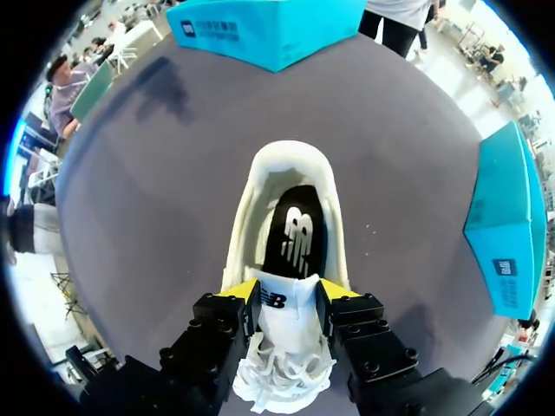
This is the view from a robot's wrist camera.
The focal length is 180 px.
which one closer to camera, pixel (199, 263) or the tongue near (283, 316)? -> The tongue near (283, 316).
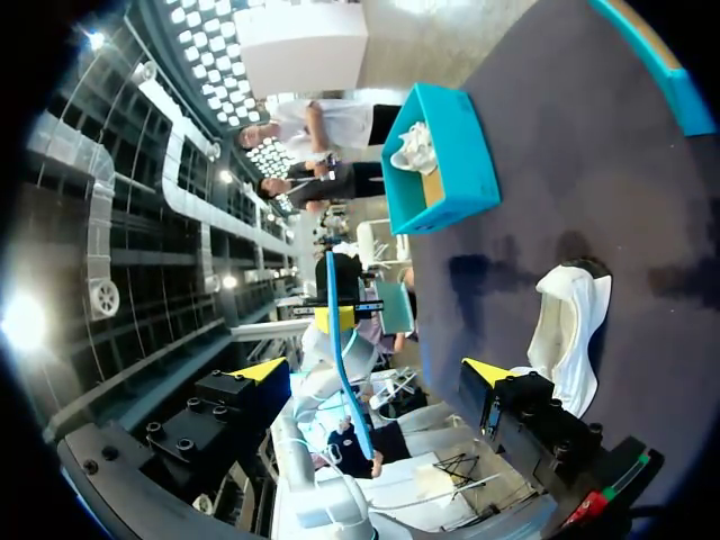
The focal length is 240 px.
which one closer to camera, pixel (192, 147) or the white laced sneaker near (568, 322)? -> The white laced sneaker near (568, 322).
